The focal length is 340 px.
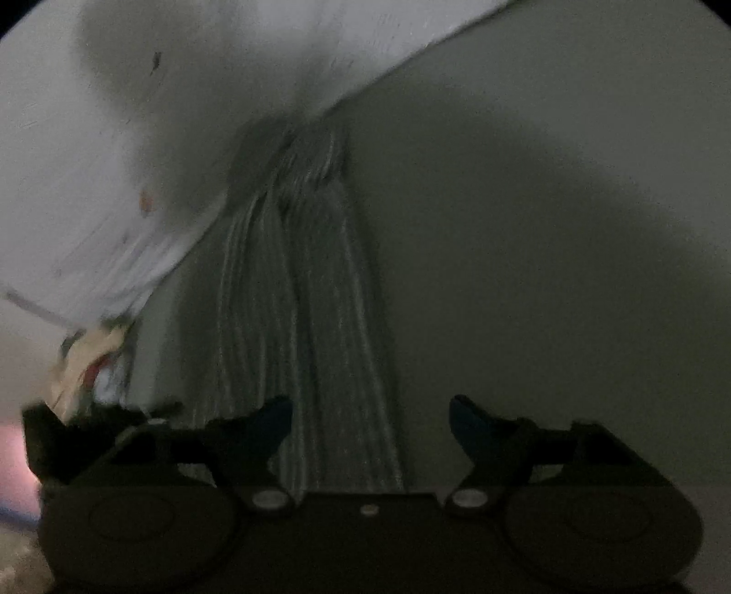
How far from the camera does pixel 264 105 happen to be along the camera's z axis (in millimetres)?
444

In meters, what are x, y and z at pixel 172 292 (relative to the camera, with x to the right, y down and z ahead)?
(-0.420, -0.056, 0.625)

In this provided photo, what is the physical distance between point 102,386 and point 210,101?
2.338ft

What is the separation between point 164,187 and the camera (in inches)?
20.61

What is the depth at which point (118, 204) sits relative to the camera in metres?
0.52

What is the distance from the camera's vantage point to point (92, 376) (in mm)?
647

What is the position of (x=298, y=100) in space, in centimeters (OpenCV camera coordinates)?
(-11.7, -34.2, 44.5)

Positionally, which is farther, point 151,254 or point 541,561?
point 151,254

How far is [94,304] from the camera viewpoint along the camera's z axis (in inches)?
30.08

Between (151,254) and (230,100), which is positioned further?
(151,254)

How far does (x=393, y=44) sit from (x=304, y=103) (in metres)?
0.17

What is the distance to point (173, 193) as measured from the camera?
1.777 feet

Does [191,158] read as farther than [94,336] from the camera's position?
No

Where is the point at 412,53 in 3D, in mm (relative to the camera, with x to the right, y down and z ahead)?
(58, -386, 383)

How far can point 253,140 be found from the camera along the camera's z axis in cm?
47.5

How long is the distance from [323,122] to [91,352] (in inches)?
32.12

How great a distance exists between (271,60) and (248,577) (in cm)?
56.0

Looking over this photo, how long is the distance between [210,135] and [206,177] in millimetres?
87

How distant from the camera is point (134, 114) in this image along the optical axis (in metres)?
0.39

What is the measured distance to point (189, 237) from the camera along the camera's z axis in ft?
2.11

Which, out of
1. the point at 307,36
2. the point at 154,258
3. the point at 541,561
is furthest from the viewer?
the point at 154,258

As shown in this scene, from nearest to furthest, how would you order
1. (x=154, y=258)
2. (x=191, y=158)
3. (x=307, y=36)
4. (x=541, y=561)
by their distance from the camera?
(x=541, y=561), (x=307, y=36), (x=191, y=158), (x=154, y=258)

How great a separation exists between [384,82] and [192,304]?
1.490ft
